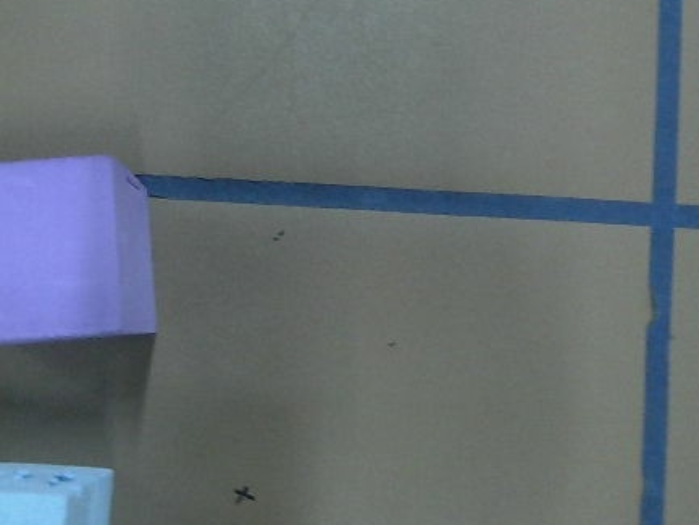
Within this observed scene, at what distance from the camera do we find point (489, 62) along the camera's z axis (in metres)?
0.32

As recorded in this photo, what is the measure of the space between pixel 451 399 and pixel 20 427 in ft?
0.57

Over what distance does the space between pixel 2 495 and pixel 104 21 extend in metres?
0.19

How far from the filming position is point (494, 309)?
30.9cm

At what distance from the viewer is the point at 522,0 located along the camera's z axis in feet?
1.06

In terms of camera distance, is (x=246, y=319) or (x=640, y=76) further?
(x=640, y=76)

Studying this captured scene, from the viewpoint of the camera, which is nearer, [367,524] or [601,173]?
[367,524]

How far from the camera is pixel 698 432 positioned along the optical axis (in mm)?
310

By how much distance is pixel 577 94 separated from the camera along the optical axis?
32.1 cm

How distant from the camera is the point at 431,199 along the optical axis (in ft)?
1.02

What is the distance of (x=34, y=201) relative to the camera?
24.3cm

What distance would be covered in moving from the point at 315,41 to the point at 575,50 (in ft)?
0.36

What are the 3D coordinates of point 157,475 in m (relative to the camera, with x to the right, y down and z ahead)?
(-0.077, 0.086, 0.294)

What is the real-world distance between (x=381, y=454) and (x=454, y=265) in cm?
8.3

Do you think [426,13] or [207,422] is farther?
[426,13]

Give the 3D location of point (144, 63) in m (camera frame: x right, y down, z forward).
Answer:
(-0.086, -0.083, 0.311)

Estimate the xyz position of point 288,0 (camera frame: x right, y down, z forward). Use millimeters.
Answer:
(-26, -110, 317)

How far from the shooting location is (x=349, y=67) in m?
0.32

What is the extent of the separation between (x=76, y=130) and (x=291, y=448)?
158 mm

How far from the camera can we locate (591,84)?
0.32 m

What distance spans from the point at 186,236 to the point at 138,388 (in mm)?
65
